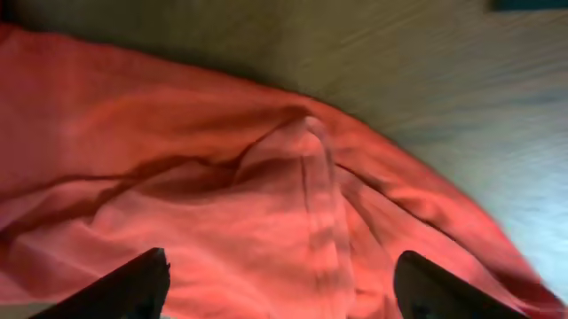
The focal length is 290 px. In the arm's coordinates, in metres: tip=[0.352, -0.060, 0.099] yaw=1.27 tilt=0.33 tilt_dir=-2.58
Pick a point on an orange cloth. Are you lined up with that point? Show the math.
Orange cloth: at (222, 204)
Spot straight below the gripper: (322, 176)
Offset right in the picture ≈ -0.077 m
Offset up in the picture ≈ -0.029 m
Picture right, in the arm's axes = (cos(yaw), sin(yaw)) = (cos(1.27), sin(1.27)) = (0.296, 0.955)
Picture up, in the arm's axes = (-sin(yaw), cos(yaw)) = (-0.955, 0.296)
Move = offset right × picture right + offset up × picture up = -0.077 × (0.296, 0.955) + (-0.029) × (-0.955, 0.296) = (0.005, -0.082) m
New position = tip + move = (0.352, -0.060) + (0.005, -0.082) = (0.357, -0.142) m
Length of the move = √(0.005² + (-0.082)²) = 0.082 m
Lined up (within 0.02 m)? 0.082 ≥ 0.02, so no
